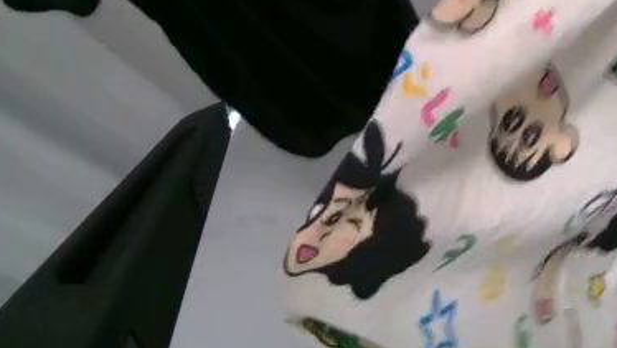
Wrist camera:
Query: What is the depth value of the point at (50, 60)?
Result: 1.30m
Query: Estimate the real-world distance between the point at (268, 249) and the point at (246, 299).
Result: 0.13m
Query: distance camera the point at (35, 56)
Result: 1.27m
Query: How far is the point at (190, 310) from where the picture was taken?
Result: 1.41m
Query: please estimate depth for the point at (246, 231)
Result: 1.46m
